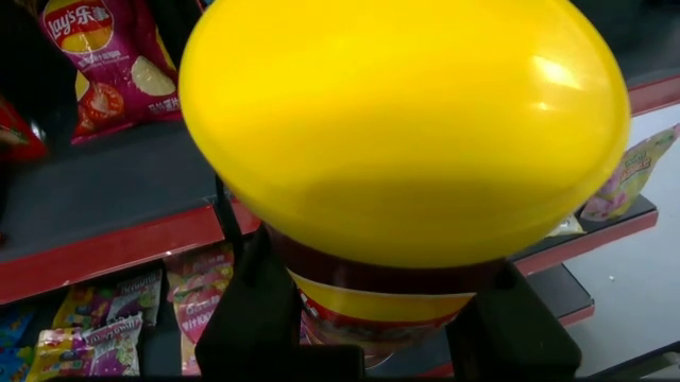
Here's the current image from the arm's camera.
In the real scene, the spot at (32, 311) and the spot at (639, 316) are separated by 65.2 inches, point to point.
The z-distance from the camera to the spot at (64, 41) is 15.6 inches.
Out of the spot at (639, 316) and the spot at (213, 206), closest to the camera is the spot at (213, 206).
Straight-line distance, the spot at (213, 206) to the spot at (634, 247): 57.9 inches.
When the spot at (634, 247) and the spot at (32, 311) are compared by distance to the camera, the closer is the spot at (32, 311).
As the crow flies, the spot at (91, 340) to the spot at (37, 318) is 6.9 inches.
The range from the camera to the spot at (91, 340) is 26.3 inches.
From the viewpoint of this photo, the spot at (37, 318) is 28.8 inches away.
